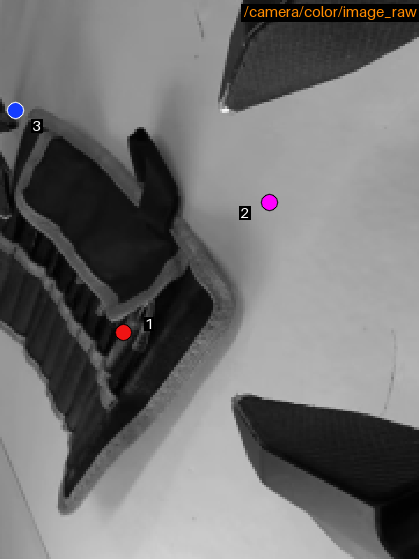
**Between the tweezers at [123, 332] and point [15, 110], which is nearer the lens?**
the tweezers at [123, 332]

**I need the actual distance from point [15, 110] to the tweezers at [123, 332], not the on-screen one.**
0.229 m

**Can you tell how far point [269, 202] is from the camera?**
0.164 m

